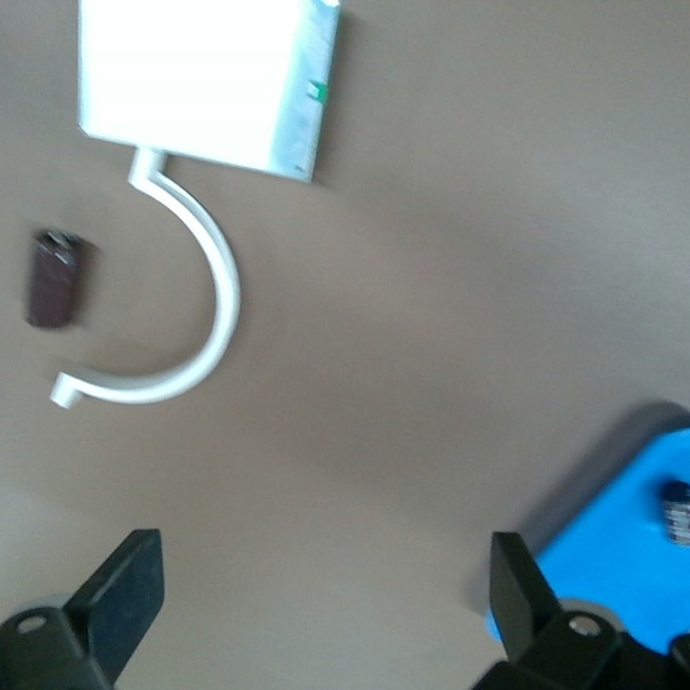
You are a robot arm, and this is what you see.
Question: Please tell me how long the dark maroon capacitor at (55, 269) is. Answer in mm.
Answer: 65 mm

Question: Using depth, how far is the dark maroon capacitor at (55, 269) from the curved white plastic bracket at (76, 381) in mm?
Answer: 82 mm

